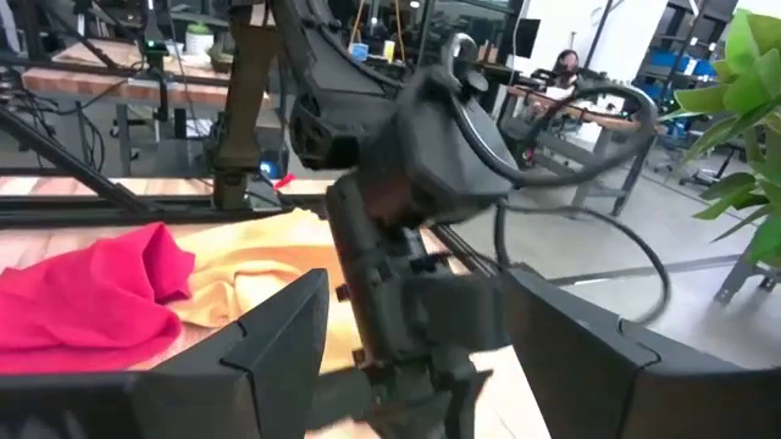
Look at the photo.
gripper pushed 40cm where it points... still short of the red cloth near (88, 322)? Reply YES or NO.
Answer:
NO
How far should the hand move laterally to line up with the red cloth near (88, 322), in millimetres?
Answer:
323mm to the left
